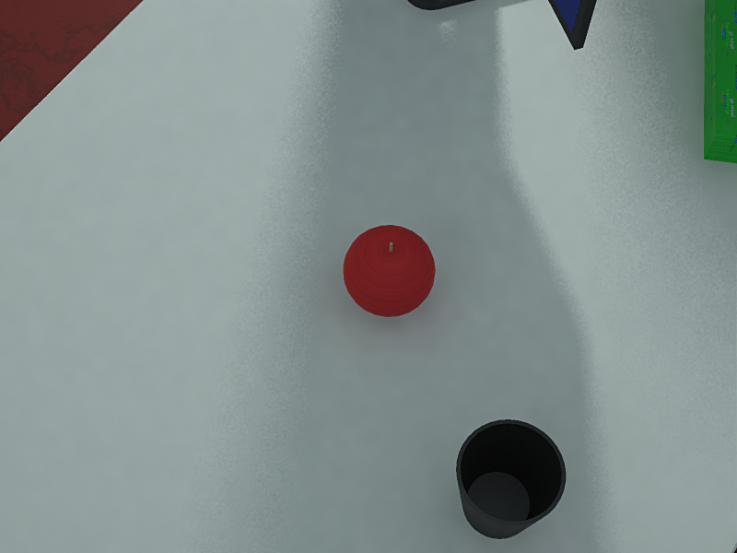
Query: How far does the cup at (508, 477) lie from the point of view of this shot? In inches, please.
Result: 33.8 inches.
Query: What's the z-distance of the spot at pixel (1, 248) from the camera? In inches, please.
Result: 37.3 inches.
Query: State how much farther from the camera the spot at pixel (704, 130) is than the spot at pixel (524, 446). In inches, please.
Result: 7.6 inches.
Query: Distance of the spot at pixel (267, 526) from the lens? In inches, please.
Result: 33.1 inches.
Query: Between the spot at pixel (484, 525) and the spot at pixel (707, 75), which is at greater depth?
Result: The spot at pixel (707, 75).
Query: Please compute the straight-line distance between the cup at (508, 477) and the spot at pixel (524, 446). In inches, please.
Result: 1.9 inches.
